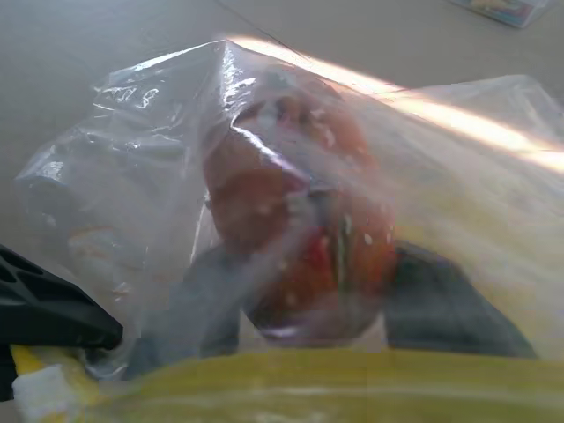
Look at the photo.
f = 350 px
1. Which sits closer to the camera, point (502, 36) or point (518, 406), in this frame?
point (518, 406)
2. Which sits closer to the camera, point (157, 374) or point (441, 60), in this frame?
point (157, 374)
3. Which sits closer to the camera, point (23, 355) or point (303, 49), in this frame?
point (23, 355)
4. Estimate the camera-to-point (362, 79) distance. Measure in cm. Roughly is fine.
26
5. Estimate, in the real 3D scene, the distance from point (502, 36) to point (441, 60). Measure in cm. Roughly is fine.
8
